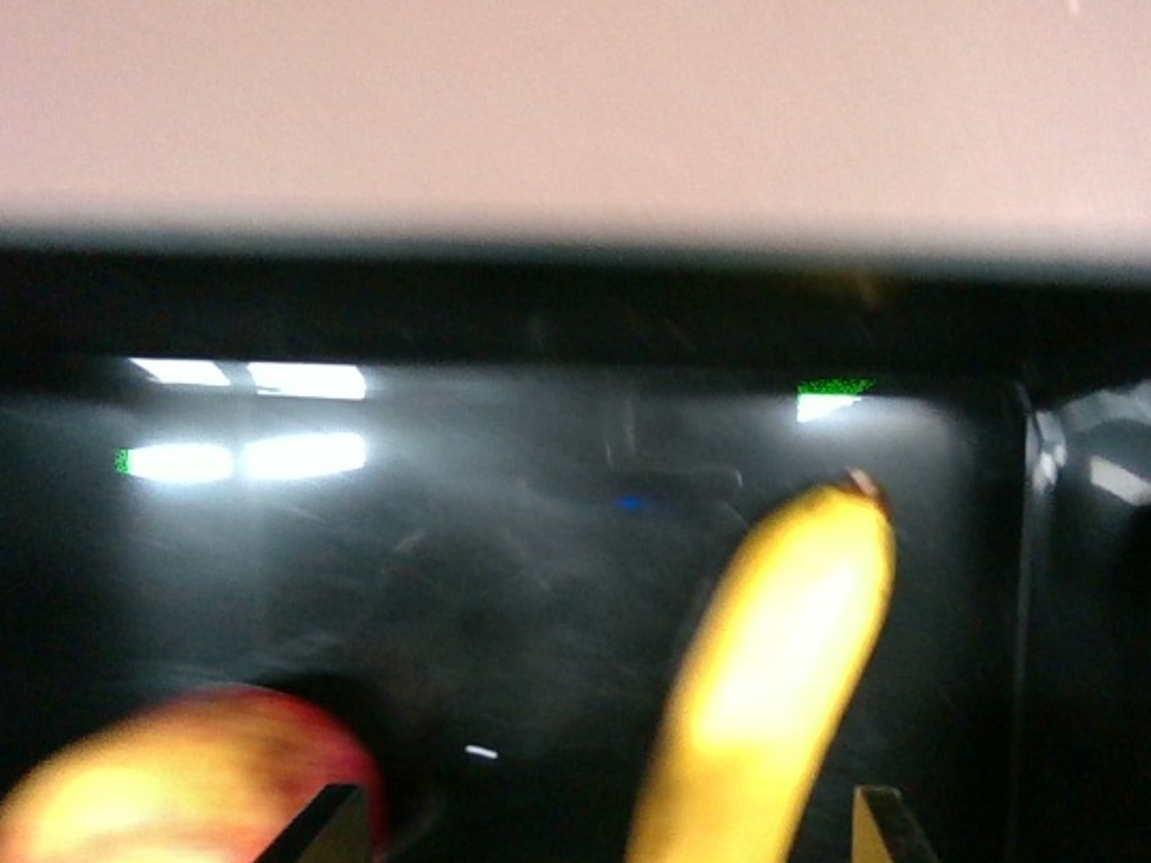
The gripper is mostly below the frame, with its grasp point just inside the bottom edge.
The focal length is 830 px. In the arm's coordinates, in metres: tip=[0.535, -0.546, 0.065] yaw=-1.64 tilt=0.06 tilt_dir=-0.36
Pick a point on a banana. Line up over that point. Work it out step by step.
Banana: pixel (772, 665)
Spot straight below the gripper: (622, 735)
Error right in the picture ≈ 0.035 m
Error up in the picture ≈ 0.028 m
Picture right, in the arm's axes = (cos(yaw), sin(yaw)) = (cos(-1.64), sin(-1.64)) = (-0.069, -0.998)
Picture up, in the arm's axes = (-sin(yaw), cos(yaw)) = (0.998, -0.069)
Move = error right × picture right + error up × picture up = 0.035 × (-0.069, -0.998) + 0.028 × (0.998, -0.069) = (0.026, -0.037) m
Goal = tip + move = (0.535, -0.546) + (0.026, -0.037) = (0.561, -0.583) m
Distance to move = √(0.026² + (-0.037)²) = 0.045 m
Lined up already (within 0.02 m)? 0.045 ≥ 0.02, so no
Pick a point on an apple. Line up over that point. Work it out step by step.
Apple: pixel (171, 798)
Spot straight below the gripper: (622, 735)
Error right in the picture ≈ -0.090 m
Error up in the picture ≈ 0.007 m (measured in the arm's xy plane; from this camera angle, the point appears below the landing spot)
Picture right, in the arm's axes = (cos(yaw), sin(yaw)) = (cos(-1.64), sin(-1.64)) = (-0.069, -0.998)
Picture up, in the arm's axes = (-sin(yaw), cos(yaw)) = (0.998, -0.069)
Move = error right × picture right + error up × picture up = -0.090 × (-0.069, -0.998) + 0.007 × (0.998, -0.069) = (0.013, 0.089) m
Goal = tip + move = (0.535, -0.546) + (0.013, 0.089) = (0.548, -0.457) m
Distance to move = √(0.013² + 0.089²) = 0.090 m
Lined up already (within 0.02 m)? 0.090 ≥ 0.02, so no
